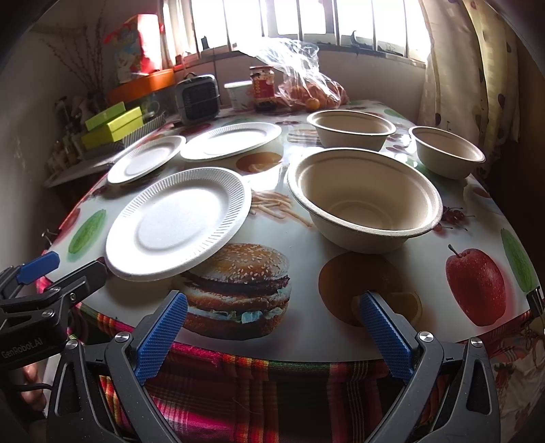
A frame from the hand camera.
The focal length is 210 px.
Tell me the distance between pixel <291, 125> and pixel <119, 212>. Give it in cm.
35.5 cm
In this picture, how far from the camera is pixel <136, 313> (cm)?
13.4 cm
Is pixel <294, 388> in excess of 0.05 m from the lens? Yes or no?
Yes
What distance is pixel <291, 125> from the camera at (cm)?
39.3 cm
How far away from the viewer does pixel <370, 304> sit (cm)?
9.4 cm
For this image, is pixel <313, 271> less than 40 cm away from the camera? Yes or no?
Yes
